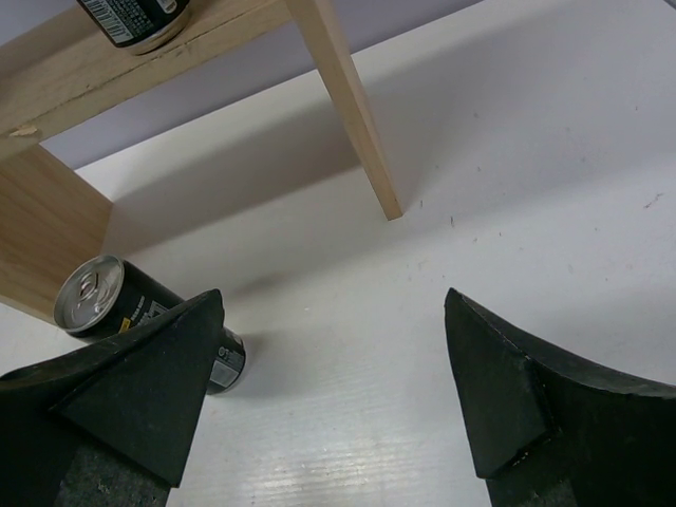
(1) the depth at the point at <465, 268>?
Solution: around 337 mm
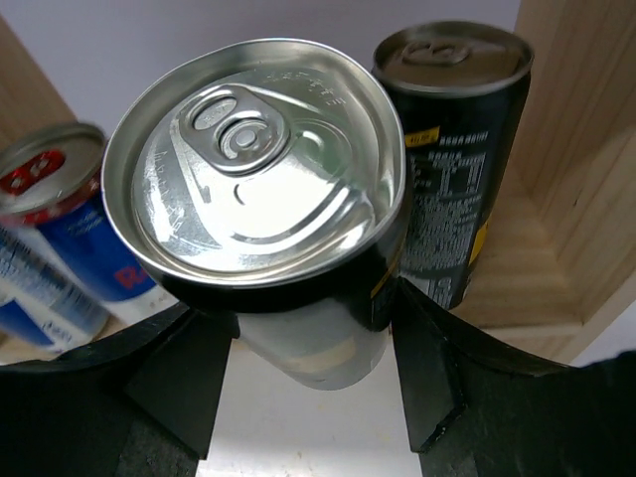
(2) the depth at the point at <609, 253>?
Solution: around 192 mm
